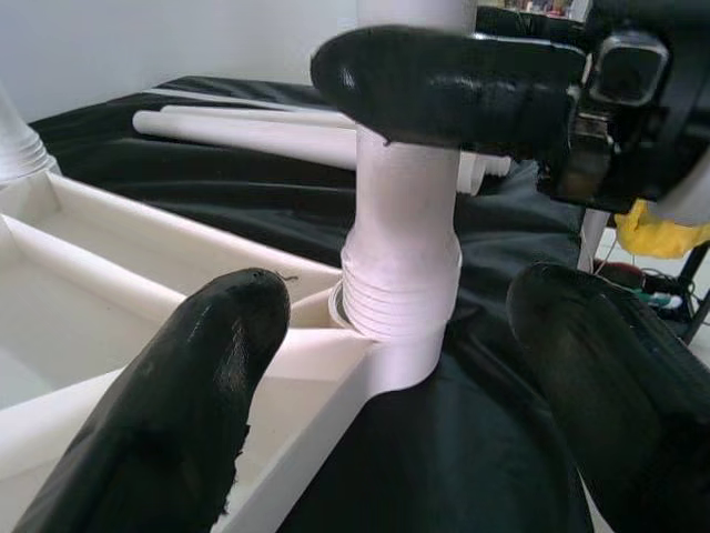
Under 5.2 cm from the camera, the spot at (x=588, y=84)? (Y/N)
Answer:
N
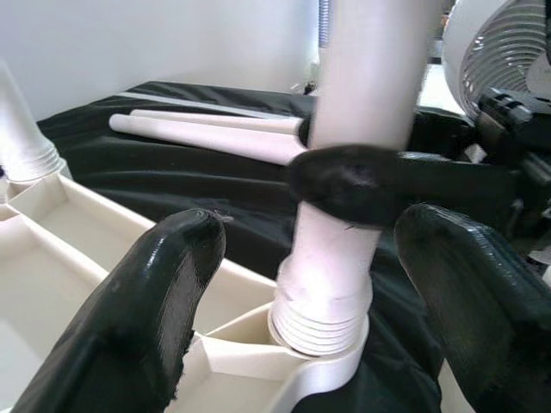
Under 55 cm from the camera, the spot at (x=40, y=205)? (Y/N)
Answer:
Y
